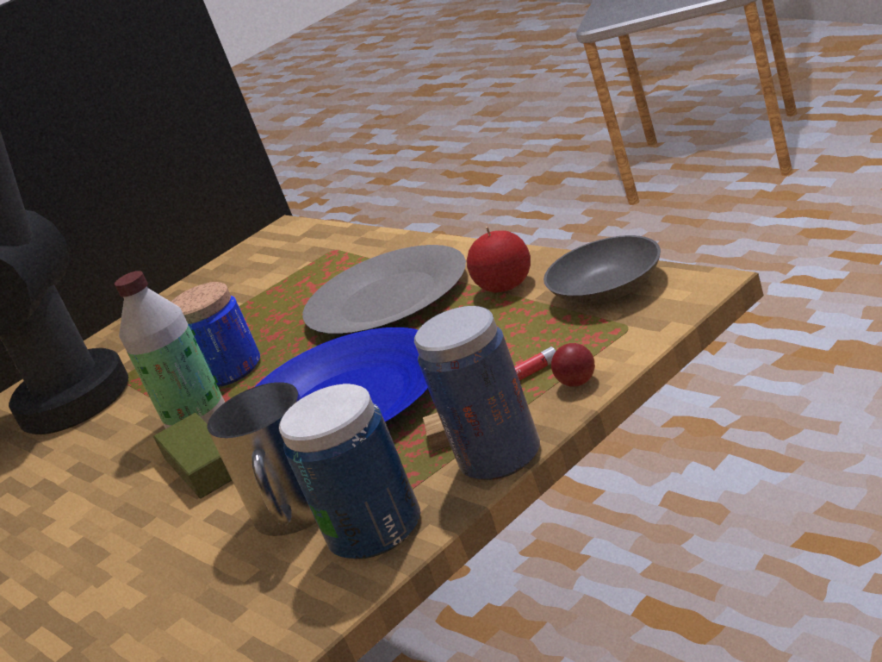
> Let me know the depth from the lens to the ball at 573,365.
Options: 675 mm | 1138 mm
1138 mm
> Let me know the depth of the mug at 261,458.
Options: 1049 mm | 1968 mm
1049 mm
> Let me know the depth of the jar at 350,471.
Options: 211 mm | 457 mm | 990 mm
990 mm
